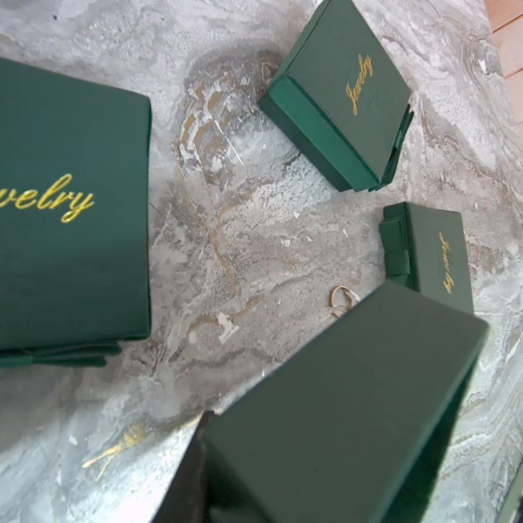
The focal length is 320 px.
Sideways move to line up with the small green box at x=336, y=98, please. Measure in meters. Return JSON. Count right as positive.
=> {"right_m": 0.044}
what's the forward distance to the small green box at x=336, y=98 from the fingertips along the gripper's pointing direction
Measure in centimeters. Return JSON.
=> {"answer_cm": 13.5}
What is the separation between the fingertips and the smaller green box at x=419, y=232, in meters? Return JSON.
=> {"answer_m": 0.195}
